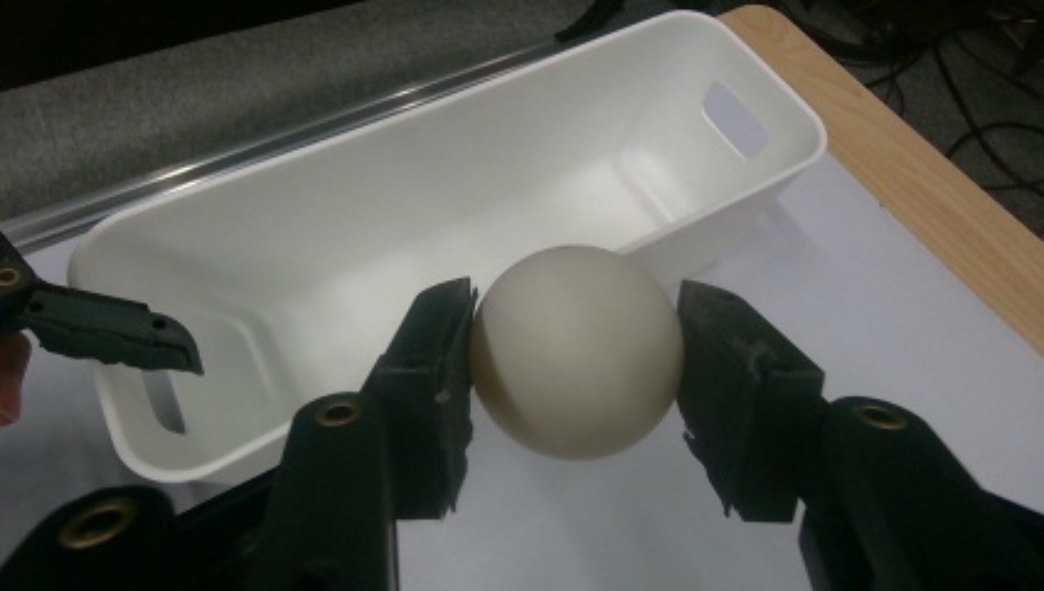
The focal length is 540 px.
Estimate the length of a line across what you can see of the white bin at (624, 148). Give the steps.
Physical size: about 27.4 cm
Edge pixels: (97, 378), (805, 106)
Size in pixels = sqrt((805 - 97)^2 + (378 - 106)^2) = 758 px
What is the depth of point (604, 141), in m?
0.309
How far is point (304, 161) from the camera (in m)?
0.200
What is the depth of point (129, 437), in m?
0.150
